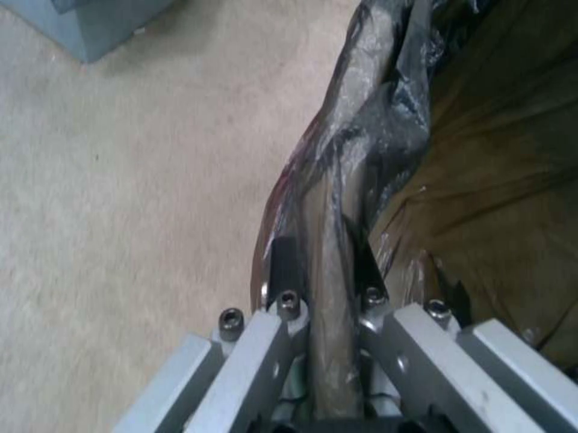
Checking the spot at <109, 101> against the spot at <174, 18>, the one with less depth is the spot at <109, 101>.
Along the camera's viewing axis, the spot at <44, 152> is 38.4 centimeters out.
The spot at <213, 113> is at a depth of 49.7 centimeters.
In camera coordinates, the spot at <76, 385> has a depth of 31.1 centimeters.
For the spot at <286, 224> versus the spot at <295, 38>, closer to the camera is the spot at <286, 224>.
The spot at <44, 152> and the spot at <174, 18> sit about 31.2 centimeters from each other.
